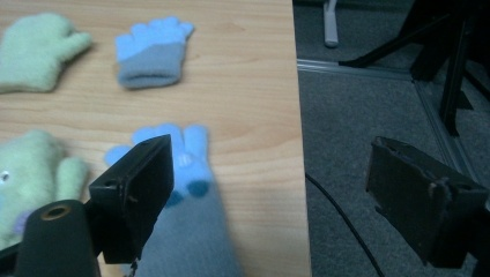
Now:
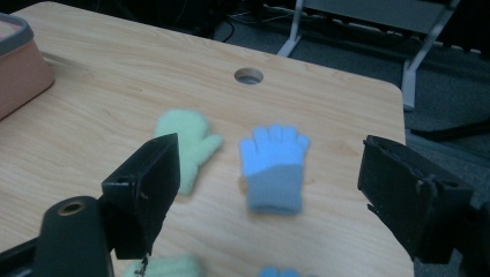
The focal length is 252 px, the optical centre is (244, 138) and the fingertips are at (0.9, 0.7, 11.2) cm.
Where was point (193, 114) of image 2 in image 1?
[49, 15]
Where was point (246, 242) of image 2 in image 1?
[121, 116]
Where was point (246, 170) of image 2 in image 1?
[120, 56]
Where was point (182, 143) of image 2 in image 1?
[37, 42]
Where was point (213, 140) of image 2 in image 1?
[79, 37]
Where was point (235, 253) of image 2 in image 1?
[107, 127]
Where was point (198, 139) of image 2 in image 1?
[58, 36]
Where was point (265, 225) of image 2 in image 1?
[142, 99]
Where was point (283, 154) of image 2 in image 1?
[161, 36]
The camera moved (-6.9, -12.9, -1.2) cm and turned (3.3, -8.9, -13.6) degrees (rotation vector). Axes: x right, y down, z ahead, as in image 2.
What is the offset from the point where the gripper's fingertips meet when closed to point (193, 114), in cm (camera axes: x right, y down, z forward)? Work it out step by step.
In image 1: (49, 15)
Lens distortion: small
Corrected for the turn = (49, 15) rotated by (-3.3, 8.9, 13.6) degrees = (137, 9)
Disparity in y = 9 - 114 = -105 px
Pixels from centre = 9 - 138 = -129 px
Depth = (focal length * move down - pixels from centre * move ahead) / disparity = (252 * (-12.9) - (-129) * (-1.2)) / (-105) = (-3250.8 - 154.8) / (-105) = -3405.6 / (-105) = 32.4 cm
Right of the camera = (x - centre x) * depth / focal length = (193 - 244) * 32.4 / 252 = -6.6 cm
Down from the camera = (y - centre y) * depth / focal length = (114 - 138) * 32.4 / 252 = -3.1 cm
From the fingertips = (right, down, depth) - fingertips = (-6.6, -3.1, 32.4) - (0.9, 0.7, 11.2) = (-7.5, -3.8, 21.2) cm
Between the fingers? no
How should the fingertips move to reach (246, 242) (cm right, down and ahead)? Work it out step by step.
In image 1: (121, 116)
Lens distortion: small
Corrected for the turn = (121, 116) rotated by (-3.3, 8.9, 13.6) degrees = (173, 109)
Disparity in y = 109 - 242 = -133 px
Pixels from centre = 109 - 138 = -29 px
Depth = (focal length * move down - pixels from centre * move ahead) / disparity = (252 * (-12.9) - (-29) * (-1.2)) / (-133) = (-3250.8 - 34.8) / (-133) = -3285.6 / (-133) = 24.7 cm
Right of the camera = (x - centre x) * depth / focal length = (246 - 244) * 24.7 / 252 = 0.2 cm
Down from the camera = (y - centre y) * depth / focal length = (242 - 138) * 24.7 / 252 = 10.2 cm
From the fingertips = (right, down, depth) - fingertips = (0.2, 10.2, 24.7) - (0.9, 0.7, 11.2) = (-0.7, 9.5, 13.5) cm
Between the fingers? no
